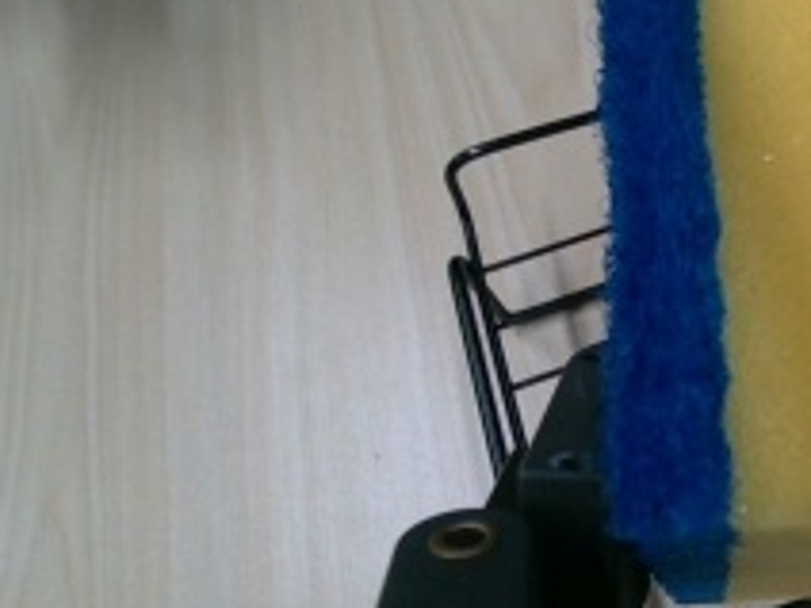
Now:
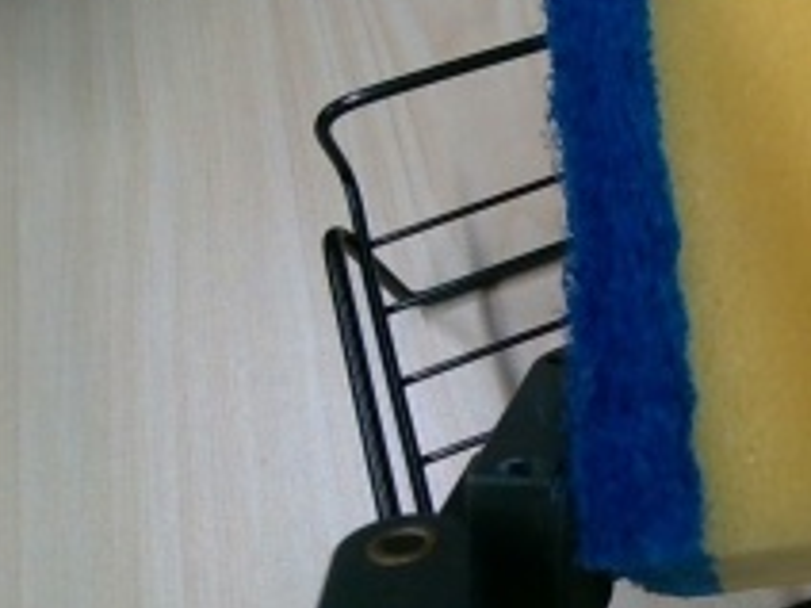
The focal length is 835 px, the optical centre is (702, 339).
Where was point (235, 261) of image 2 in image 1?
[351, 282]
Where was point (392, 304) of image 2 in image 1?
[498, 324]
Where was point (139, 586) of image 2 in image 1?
[271, 561]
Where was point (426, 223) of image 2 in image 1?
[521, 256]
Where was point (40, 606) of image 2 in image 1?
[186, 576]
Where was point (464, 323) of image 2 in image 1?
[553, 340]
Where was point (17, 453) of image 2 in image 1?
[163, 444]
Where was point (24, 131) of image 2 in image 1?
[166, 166]
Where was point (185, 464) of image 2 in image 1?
[309, 457]
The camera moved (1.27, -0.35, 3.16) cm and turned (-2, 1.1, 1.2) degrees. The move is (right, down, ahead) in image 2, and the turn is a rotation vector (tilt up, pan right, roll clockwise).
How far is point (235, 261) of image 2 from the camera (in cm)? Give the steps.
In image 1: (351, 282)
Lens distortion: small
With the camera's turn undone = (351, 282) rotated by (2, -1.1, -1.2) degrees = (330, 260)
Shift in x = 330 - 235 = 95 px
Pixels from centre = 330 - 702 = -372 px
Depth = (focal length * move right - pixels from centre * move ahead) / shift = (835 * 1.27 - (-372) * 3.16) / 95 = (1060.45 - (-1175.52)) / 95 = 2235.97 / 95 = 23.5 cm
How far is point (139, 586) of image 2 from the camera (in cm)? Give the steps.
In image 1: (271, 561)
Lens distortion: small
With the camera's turn undone = (271, 561) rotated by (2, -1.1, -1.2) degrees = (259, 541)
Shift in x = 259 - 139 = 120 px
Pixels from centre = 259 - 702 = -443 px
Depth = (focal length * move right - pixels from centre * move ahead) / shift = (835 * 1.27 - (-443) * 3.16) / 120 = (1060.45 - (-1399.88)) / 120 = 2460.33 / 120 = 20.5 cm
